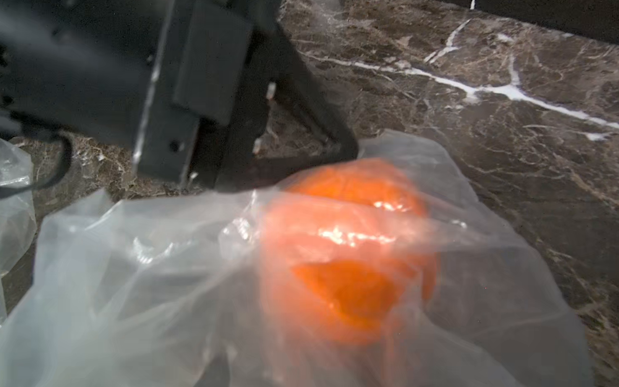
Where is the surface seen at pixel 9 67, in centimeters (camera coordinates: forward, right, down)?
(7.1, -8.2, -3.2)

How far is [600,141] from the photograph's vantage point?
0.651ft

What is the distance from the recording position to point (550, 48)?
0.253m

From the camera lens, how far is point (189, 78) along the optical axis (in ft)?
0.236

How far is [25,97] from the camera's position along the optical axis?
0.248 ft

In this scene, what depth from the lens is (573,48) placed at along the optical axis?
0.818 feet

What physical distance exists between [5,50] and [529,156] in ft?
0.842

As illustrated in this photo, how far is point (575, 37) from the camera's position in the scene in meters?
0.257

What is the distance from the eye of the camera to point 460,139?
0.213m

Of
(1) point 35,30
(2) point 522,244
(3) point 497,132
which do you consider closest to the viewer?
(1) point 35,30

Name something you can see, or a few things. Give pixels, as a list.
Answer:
- bag (144, 298)
- orange (349, 255)

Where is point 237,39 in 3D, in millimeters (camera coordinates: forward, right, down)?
(77, -20, -39)

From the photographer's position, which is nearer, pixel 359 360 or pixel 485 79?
pixel 359 360

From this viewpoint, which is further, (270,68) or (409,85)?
(409,85)

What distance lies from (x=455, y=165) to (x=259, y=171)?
0.475 feet

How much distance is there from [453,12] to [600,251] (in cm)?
24.1

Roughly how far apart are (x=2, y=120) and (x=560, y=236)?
25.0 cm

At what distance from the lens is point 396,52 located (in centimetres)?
27.9
